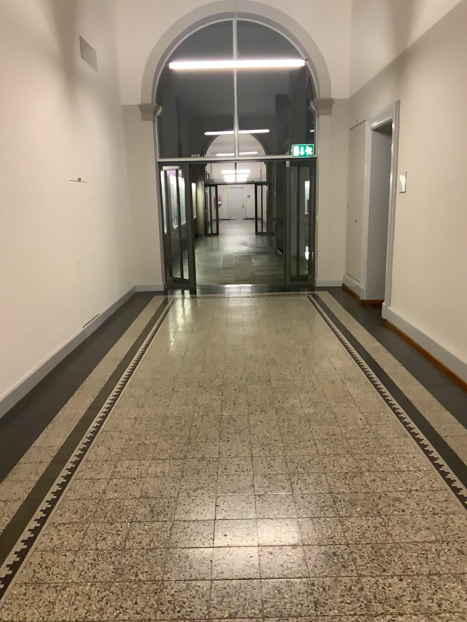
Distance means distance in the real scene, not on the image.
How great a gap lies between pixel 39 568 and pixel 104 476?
742 mm

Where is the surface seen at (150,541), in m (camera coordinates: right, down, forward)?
(-0.37, 1.07, 2.33)

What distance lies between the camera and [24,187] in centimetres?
426

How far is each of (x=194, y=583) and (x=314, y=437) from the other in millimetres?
1425

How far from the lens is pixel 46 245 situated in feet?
15.5

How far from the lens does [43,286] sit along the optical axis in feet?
15.3

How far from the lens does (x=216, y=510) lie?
2553mm

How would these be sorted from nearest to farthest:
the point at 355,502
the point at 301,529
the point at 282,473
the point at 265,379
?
1. the point at 301,529
2. the point at 355,502
3. the point at 282,473
4. the point at 265,379

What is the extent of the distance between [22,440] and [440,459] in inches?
101

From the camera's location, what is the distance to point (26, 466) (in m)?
3.00

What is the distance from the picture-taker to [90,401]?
157 inches

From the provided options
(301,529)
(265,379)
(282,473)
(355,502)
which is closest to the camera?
(301,529)

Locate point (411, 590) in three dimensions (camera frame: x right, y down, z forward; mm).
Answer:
(696, 1116, 2018)

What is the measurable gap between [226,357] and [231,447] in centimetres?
183

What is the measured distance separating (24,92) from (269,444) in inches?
134

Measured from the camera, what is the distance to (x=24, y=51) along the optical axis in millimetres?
4270

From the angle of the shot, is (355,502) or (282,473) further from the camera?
(282,473)

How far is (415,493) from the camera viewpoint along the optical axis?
2656 mm

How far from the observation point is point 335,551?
2234 mm

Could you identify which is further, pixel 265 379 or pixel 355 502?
pixel 265 379

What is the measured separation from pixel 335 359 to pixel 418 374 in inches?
29.6

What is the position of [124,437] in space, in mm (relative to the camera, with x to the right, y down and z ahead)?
(-705, 867, 3367)

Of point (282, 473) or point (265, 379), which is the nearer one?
point (282, 473)
